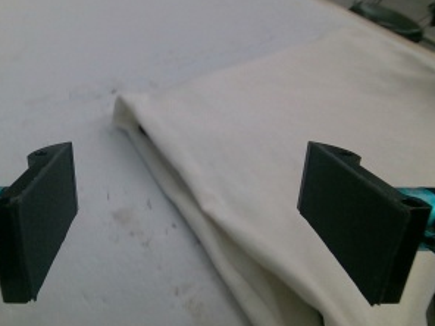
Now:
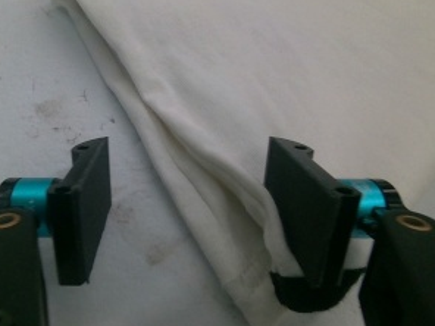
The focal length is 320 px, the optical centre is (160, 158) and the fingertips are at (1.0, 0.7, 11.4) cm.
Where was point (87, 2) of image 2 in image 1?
[150, 130]
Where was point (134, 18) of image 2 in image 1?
[189, 145]
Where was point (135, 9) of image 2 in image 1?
[189, 138]
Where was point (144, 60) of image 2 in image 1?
[201, 178]
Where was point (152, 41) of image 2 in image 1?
[204, 163]
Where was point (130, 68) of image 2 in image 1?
[191, 184]
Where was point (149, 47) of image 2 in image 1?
[202, 168]
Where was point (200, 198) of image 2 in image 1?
[256, 294]
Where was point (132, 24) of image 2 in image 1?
[188, 149]
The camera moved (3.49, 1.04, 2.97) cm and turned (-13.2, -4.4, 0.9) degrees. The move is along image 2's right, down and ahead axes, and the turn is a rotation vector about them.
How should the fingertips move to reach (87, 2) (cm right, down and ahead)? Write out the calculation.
Same point in image 1: (150, 130)
Lens distortion: small
With the camera's turn undone = (150, 130) rotated by (13.2, 4.4, -0.9) degrees = (174, 53)
Parallax in x = 174 − 87 = 87 px
Pixels from centre = 174 − 160 = 14 px
Depth = (focal length × move right − pixels from centre × move ahead) ÷ parallax = (320 × 3.49 − 14 × 2.97) ÷ 87 = (1116.8 − 41.58) ÷ 87 = 1075.22 ÷ 87 = 12.4 cm
Right of the camera = (x − centre x) × depth ÷ focal length = (87 − 160) × 12.4 ÷ 320 = -2.8 cm
Down from the camera = (y − centre y) × depth ÷ focal length = (2 − 158) × 12.4 ÷ 320 = -6.0 cm
From the fingertips = (right, down, depth) − fingertips = (-2.8, -6.0, 12.4) − (1.0, 0.7, 11.4) = (-3.8, -6.7, 1.0) cm
If I closed now, would that point be between the fingertips? no
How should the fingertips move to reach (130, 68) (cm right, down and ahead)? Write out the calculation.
Same point in image 1: (191, 184)
Lens distortion: small
With the camera's turn undone = (191, 184) rotated by (13.2, 4.4, -0.9) degrees = (216, 109)
Parallax in x = 216 − 130 = 86 px
Pixels from centre = 216 − 160 = 56 px
Depth = (focal length × move right − pixels from centre × move ahead) ÷ parallax = (320 × 3.49 − 56 × 2.97) ÷ 86 = (1116.8 − 166.32) ÷ 86 = 950.48 ÷ 86 = 11.1 cm
Right of the camera = (x − centre x) × depth ÷ focal length = (130 − 160) × 11.1 ÷ 320 = -1.0 cm
Down from the camera = (y − centre y) × depth ÷ focal length = (68 − 158) × 11.1 ÷ 320 = -3.1 cm
From the fingertips = (right, down, depth) − fingertips = (-1.0, -3.1, 11.1) − (1.0, 0.7, 11.4) = (-2.0, -3.8, -0.3) cm
If I closed now, would that point be between the fingertips? no
